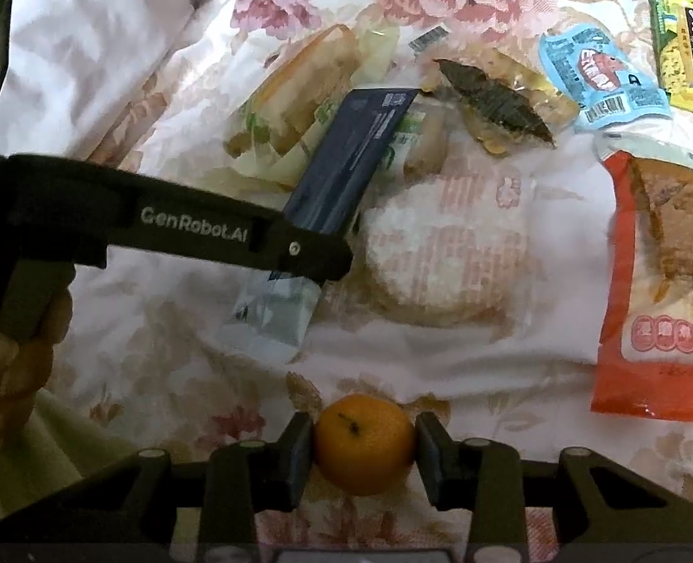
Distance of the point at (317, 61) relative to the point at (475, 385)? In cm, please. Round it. 20 cm.
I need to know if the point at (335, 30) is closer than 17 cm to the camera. Nope.
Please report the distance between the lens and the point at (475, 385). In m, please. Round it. 0.17 m.
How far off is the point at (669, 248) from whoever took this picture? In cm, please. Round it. 15 cm.
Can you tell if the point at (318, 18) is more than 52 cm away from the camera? Nope.
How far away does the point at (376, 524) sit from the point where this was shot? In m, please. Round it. 0.15 m.
